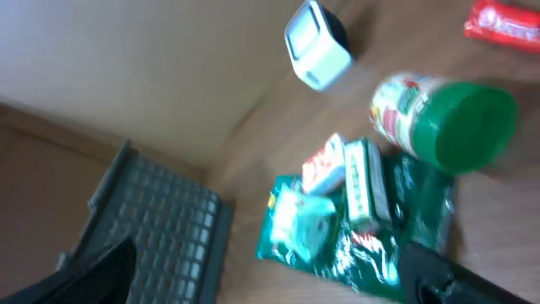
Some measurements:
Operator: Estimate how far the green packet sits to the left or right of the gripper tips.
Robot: right by 1.4 inches
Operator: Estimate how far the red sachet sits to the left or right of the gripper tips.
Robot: right by 7.7 inches
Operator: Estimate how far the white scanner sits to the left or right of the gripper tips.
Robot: right by 3.1 inches
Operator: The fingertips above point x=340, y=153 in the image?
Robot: no
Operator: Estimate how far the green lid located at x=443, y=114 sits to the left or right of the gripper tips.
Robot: right by 4.7 inches
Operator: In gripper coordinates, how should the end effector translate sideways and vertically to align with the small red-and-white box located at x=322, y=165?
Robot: right by 2.6 inches, down by 3.4 inches
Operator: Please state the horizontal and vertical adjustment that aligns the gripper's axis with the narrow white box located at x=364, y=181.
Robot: right by 3.7 inches, down by 2.6 inches
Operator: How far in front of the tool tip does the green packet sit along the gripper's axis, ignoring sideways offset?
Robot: 7.6 inches
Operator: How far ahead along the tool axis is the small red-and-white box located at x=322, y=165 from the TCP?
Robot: 9.1 inches
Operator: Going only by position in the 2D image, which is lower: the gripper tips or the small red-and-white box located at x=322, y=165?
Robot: the gripper tips
